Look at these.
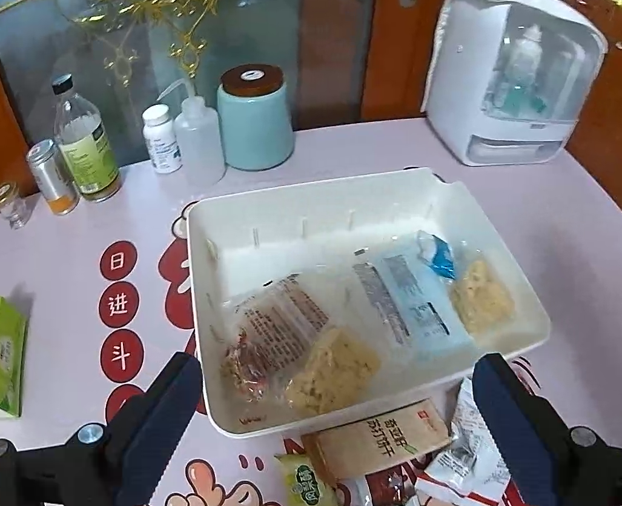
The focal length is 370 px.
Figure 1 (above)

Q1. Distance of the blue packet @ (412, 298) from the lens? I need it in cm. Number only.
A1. 37.6

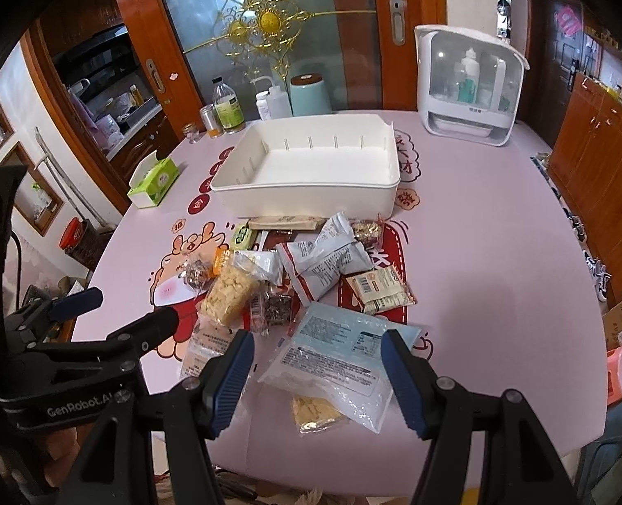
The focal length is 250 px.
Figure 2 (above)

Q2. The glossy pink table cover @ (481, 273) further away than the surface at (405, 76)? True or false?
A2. false

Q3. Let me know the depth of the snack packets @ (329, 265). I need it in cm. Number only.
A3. 32.4

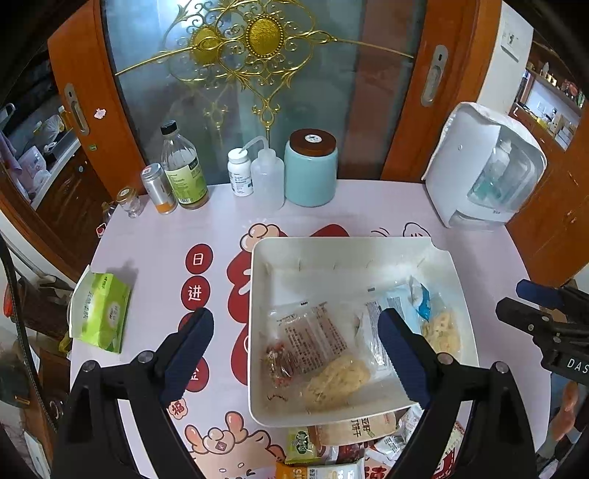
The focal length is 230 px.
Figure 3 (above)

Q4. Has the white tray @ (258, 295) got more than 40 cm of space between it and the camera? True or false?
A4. false

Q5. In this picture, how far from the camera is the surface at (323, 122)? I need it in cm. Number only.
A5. 43.4

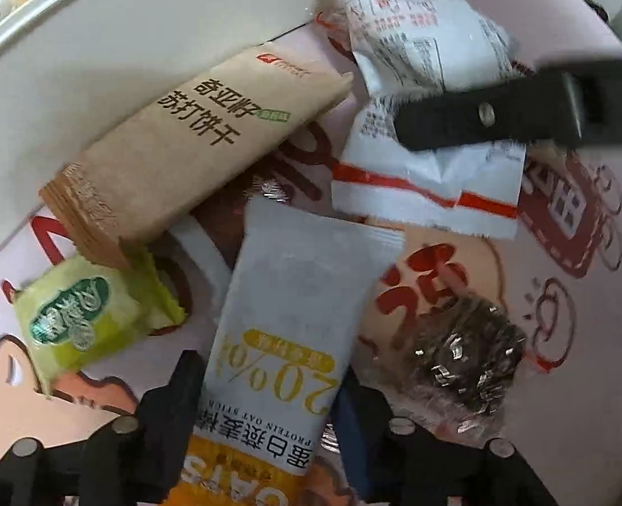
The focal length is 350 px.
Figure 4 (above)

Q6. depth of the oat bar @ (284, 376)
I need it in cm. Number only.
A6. 9.8

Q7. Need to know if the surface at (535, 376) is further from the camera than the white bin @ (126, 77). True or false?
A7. true

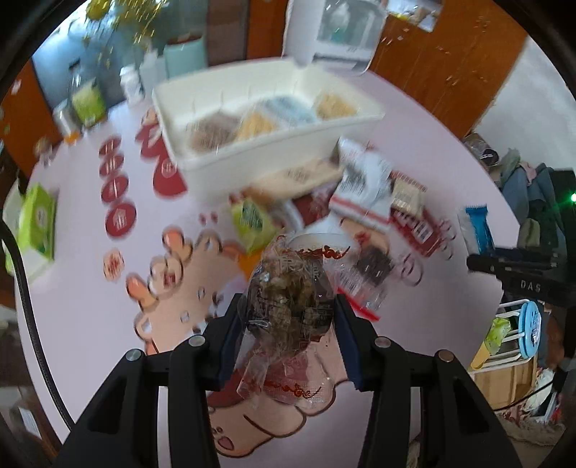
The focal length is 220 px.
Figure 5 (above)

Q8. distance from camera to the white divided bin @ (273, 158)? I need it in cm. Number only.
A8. 25.0

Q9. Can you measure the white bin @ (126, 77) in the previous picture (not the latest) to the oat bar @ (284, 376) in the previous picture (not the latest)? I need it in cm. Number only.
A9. 11.8

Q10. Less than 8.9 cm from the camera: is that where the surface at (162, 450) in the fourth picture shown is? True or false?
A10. true

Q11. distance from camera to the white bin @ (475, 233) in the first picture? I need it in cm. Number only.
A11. 39.6

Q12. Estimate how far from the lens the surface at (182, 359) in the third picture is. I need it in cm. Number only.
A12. 7.4

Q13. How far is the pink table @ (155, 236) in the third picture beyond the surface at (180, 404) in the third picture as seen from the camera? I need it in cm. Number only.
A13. 16.4

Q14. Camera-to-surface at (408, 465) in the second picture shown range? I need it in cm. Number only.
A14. 19.3

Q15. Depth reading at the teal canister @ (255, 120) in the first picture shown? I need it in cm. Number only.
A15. 47.0

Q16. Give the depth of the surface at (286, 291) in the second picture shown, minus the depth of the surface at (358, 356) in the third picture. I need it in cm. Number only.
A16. 9.0

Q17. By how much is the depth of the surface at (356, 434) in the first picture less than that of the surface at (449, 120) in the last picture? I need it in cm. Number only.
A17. 93.8

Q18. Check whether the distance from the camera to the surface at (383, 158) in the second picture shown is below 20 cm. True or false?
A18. false

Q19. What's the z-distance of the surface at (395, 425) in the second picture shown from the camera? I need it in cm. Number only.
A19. 22.7

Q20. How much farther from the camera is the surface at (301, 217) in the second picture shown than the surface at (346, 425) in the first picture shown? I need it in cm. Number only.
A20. 9.9

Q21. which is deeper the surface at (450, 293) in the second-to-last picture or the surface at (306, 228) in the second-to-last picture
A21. surface at (450, 293) in the second-to-last picture

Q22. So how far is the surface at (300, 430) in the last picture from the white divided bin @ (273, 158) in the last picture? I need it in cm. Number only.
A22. 30.6

